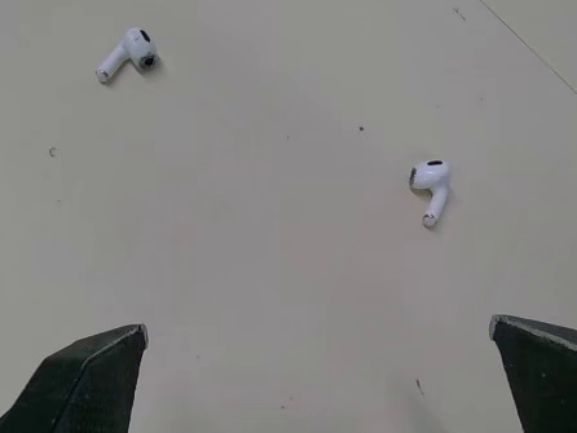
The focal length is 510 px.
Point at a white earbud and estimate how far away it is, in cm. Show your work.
Location: (430, 175)
Edge pixels: (429, 160), (429, 226)
Size in pixels = 226 - 160 = 66 px
Actual size ≈ 2.9 cm
Distance from the camera = focal length · actual size / size in pixels = 510 · 2.9 / 66 = 22.4 cm
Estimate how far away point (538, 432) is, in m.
0.086
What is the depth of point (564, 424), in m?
0.078
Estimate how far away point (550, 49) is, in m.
0.293
